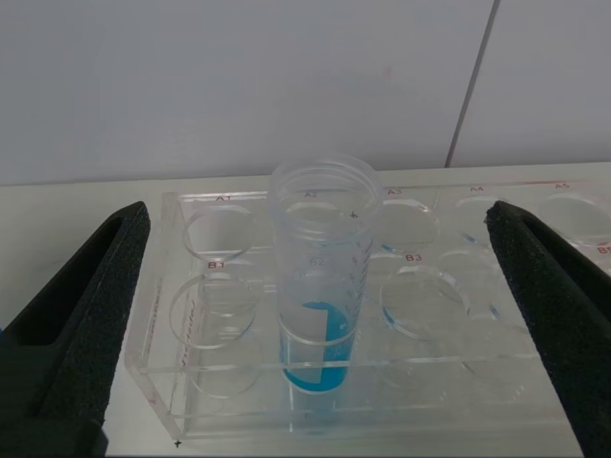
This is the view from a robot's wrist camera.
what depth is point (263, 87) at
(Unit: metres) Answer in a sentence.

Looking through the camera, point (263, 87) is about 0.271 m away.

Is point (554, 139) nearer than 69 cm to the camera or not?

yes

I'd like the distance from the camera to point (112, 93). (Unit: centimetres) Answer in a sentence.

In camera coordinates, point (112, 93) has a depth of 26.4 cm.

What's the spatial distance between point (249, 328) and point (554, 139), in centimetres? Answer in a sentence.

Measured point to point, point (249, 328) and point (554, 139) are 26.5 cm apart.

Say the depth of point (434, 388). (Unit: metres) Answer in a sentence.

The estimated depth of point (434, 388) from the camera is 0.213 m.

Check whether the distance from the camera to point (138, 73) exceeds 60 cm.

no

